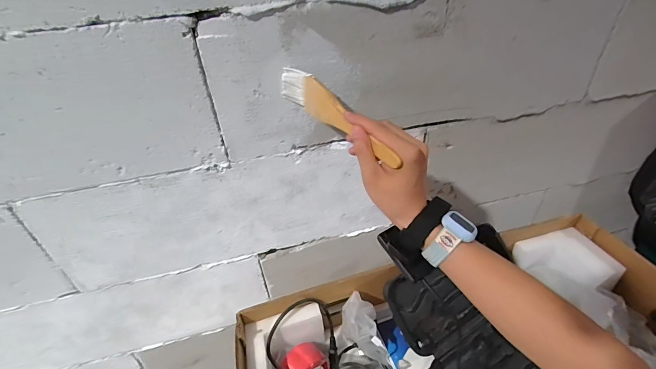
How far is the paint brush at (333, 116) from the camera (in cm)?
41.6
